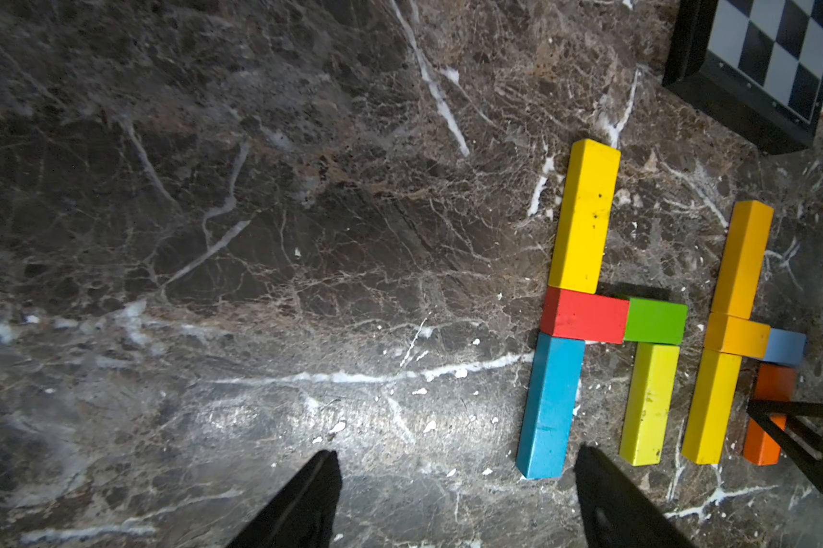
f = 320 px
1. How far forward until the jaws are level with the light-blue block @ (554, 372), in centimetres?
The approach-axis offset between the TCP and the light-blue block @ (554, 372) is 9.9 cm.
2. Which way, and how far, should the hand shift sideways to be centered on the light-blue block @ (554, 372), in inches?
To line the gripper up with the light-blue block @ (554, 372), it needs to move 2.6 in to the right.
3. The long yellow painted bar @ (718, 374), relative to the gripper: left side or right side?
The long yellow painted bar @ (718, 374) lies to the gripper's right.
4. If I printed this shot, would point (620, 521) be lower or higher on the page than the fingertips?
In the shot, point (620, 521) appears lower than the fingertips.
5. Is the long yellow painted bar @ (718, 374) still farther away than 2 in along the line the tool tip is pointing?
yes
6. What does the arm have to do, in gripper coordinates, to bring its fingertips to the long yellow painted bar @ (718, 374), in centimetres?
In the end effector's own frame, reaching the long yellow painted bar @ (718, 374) takes a move of 22.0 cm to the right, 9.9 cm down and 14.4 cm forward.
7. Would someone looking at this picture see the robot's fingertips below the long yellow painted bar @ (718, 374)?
Yes.
